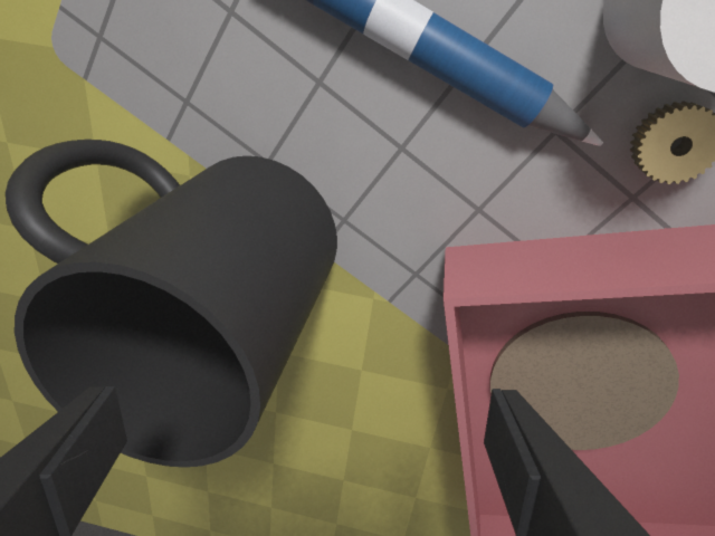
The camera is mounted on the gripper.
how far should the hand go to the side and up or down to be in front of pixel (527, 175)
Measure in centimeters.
8.7 centimeters to the right, then 3.3 centimeters up.
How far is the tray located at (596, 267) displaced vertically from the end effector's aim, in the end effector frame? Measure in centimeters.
0.4 centimeters up.
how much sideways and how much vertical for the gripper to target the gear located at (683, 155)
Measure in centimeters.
13.7 centimeters to the right, then 4.6 centimeters up.
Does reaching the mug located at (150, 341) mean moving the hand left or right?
Left.
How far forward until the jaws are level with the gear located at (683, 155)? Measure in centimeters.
Around 8.9 centimeters.
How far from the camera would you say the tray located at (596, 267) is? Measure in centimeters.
Around 18.5 centimeters.
